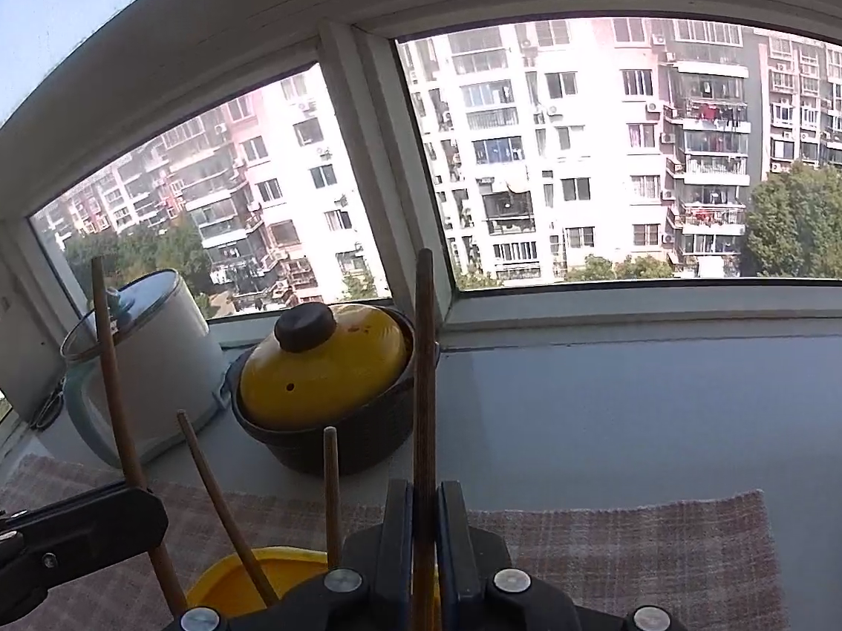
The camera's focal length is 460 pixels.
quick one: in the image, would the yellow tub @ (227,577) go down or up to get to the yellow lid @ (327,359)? up
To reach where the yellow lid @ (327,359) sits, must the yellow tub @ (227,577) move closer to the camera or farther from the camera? farther
